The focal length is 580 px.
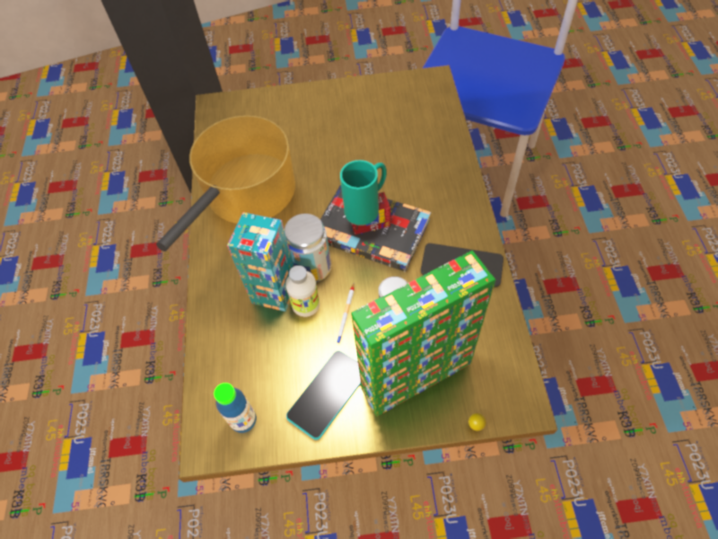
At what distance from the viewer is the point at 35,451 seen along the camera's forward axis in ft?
6.07

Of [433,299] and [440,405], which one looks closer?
[433,299]

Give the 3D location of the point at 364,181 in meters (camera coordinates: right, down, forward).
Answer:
(0.011, -0.165, 1.090)

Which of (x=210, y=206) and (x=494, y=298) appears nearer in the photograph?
(x=494, y=298)

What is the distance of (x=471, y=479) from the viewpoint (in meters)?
1.74

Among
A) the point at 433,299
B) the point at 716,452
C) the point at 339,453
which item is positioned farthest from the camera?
the point at 716,452

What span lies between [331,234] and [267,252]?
9.83 inches

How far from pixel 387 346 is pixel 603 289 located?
59.79 inches

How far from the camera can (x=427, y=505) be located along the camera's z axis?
1710 millimetres

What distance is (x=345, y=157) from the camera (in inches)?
51.44

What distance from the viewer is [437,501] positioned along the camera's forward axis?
67.48 inches

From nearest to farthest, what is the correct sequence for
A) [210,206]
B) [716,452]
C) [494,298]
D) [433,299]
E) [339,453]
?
[433,299], [339,453], [494,298], [210,206], [716,452]

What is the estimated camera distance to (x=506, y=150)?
2412 millimetres

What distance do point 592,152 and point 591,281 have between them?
621 mm

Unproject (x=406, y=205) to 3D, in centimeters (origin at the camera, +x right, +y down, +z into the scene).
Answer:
(9.7, -13.2, 119.9)

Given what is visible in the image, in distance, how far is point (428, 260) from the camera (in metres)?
1.15

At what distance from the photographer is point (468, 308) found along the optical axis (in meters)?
0.82

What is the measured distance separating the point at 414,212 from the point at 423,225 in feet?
0.12

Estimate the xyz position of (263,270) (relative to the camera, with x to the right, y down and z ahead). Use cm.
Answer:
(-16.2, 0.2, 99.3)

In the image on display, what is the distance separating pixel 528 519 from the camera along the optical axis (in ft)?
5.50

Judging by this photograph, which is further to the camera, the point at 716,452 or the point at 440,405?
the point at 716,452

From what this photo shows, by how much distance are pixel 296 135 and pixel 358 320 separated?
711 mm

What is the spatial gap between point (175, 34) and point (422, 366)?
4.594ft
